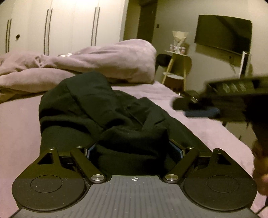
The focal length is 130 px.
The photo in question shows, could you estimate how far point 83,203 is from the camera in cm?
3.9

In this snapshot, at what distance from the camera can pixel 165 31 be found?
2.209 m

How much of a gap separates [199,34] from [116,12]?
1.362 m

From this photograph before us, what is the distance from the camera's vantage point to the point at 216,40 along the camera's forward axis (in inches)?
48.10

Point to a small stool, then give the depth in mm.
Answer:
[177,67], 2098 mm

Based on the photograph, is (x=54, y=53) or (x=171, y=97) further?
(x=54, y=53)

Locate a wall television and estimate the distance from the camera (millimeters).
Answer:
[222, 33], 1107 millimeters

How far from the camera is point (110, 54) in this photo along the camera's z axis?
599 mm

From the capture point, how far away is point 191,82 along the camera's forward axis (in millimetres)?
1926

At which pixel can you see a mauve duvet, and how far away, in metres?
(104, 62), 0.577 metres

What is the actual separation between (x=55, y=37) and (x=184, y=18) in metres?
2.221

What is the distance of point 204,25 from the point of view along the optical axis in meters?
1.312

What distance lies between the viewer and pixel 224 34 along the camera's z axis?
1.080 metres

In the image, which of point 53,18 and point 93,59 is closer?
point 93,59

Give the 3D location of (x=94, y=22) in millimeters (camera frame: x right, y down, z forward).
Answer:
(-634, -1367, 1546)

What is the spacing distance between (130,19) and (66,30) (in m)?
2.153

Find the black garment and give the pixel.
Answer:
(104, 107)

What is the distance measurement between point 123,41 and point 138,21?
3.083 m

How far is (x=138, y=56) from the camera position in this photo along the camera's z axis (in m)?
0.632

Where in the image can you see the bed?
(20, 134)

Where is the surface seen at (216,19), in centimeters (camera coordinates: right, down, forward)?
(114.0, -125.7, 110.4)

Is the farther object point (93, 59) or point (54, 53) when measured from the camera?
point (54, 53)
